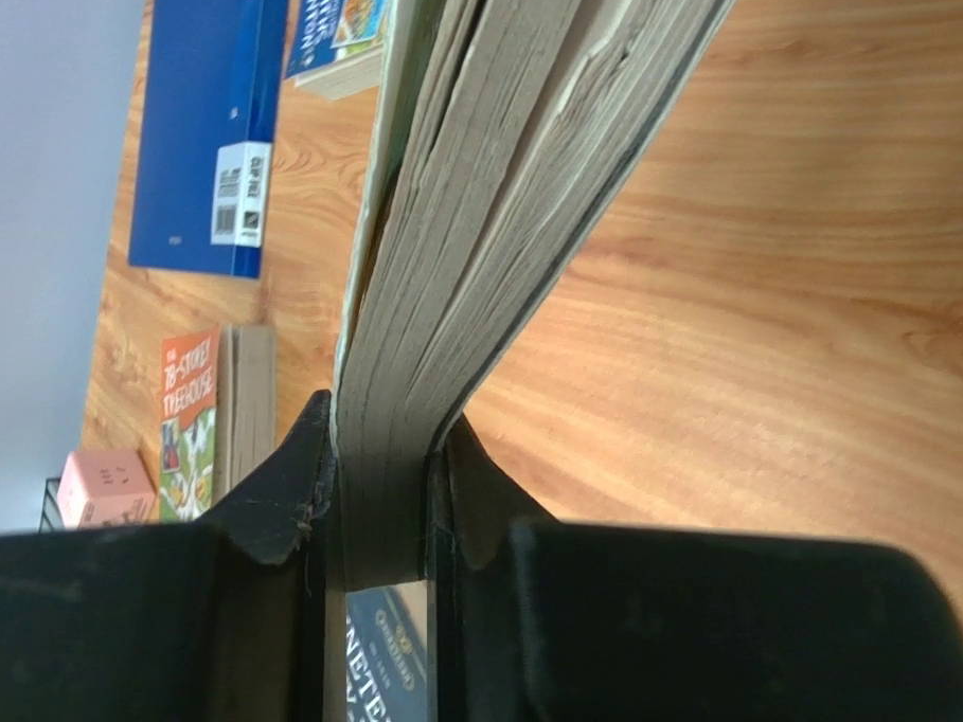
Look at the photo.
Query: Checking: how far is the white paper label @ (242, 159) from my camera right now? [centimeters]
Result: 47.4 centimeters.
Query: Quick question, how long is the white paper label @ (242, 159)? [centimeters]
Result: 7.1 centimeters.
